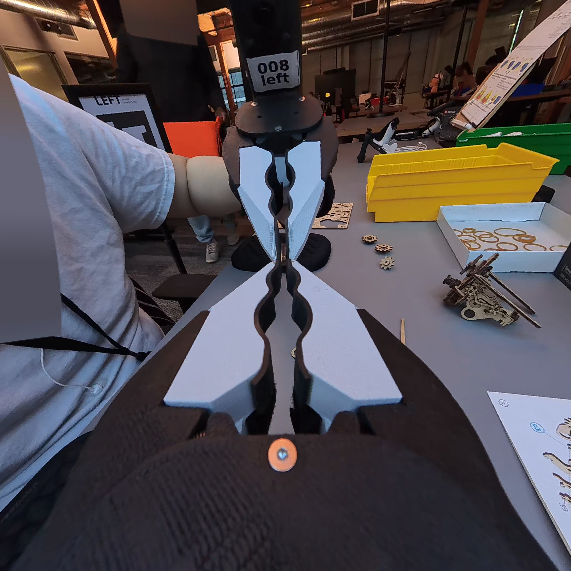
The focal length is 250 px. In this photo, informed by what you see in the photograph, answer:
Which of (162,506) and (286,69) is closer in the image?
(162,506)

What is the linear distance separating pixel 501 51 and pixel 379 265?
5.523 meters

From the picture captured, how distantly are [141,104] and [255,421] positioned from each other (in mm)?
970

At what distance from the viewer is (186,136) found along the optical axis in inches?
50.13

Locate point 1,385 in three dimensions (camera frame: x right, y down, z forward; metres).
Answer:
(-0.255, 0.090, 0.223)

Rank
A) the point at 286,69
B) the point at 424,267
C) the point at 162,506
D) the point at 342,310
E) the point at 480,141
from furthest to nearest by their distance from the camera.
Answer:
the point at 480,141 → the point at 424,267 → the point at 286,69 → the point at 342,310 → the point at 162,506

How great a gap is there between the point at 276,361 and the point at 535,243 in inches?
18.02

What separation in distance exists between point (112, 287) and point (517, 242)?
0.621 m

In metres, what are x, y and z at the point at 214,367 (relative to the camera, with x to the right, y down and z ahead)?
(-0.021, 0.024, 0.073)

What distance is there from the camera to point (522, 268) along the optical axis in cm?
33.9

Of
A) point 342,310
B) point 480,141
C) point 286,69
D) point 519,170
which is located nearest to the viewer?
point 342,310

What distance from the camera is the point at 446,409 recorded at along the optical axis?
62 mm

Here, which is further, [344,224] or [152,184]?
[344,224]

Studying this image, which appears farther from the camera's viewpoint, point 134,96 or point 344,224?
point 134,96

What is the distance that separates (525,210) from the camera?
1.475ft

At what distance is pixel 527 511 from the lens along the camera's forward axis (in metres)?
0.158

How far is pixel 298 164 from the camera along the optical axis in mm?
178

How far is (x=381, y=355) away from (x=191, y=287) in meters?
0.606

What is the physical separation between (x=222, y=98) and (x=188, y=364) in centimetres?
184.0

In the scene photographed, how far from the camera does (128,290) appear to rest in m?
0.357

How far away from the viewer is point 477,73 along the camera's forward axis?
4.271 m

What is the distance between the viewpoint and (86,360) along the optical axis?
0.983ft

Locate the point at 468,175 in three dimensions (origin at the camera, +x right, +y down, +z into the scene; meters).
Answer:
(0.331, -0.198, 0.440)
